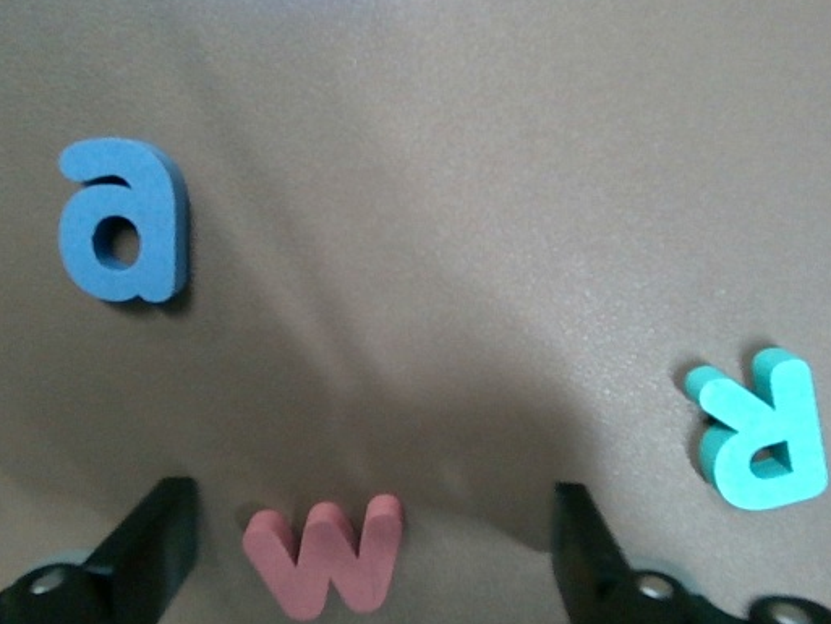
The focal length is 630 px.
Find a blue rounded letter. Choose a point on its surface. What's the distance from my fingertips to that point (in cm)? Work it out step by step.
Where the fingertips would meet: pixel (377, 515), depth ≈ 16.4 cm
Blue rounded letter: pixel (123, 219), depth ≈ 13.1 cm
Forward = object depth − fingertip depth = 13.1 − 16.4 = -3.3 cm
Right of the fingertips ≈ -5.1 cm
Down from the fingertips ≈ -7.4 cm
Straight-line distance = √(forward² + right² + down²) = √((-3.3)² + (-5.1)² + (-7.4)²) = 9.6 cm
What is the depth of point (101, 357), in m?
0.14
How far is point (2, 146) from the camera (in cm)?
13.0
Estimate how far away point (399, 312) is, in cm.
13.8
